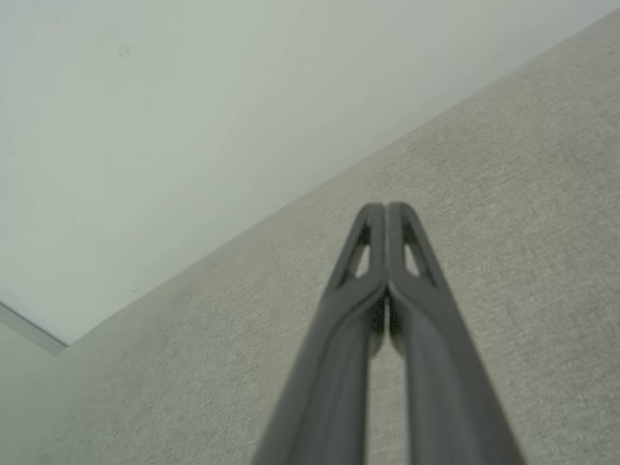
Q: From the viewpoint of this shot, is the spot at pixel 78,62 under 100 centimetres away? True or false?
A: true
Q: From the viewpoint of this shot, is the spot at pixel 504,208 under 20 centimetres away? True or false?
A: false
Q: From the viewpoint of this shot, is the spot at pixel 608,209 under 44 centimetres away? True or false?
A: true
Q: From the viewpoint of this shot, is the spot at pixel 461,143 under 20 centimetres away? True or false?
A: false
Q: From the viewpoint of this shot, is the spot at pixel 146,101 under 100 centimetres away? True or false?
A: true
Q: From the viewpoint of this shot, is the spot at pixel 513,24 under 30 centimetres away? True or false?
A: false
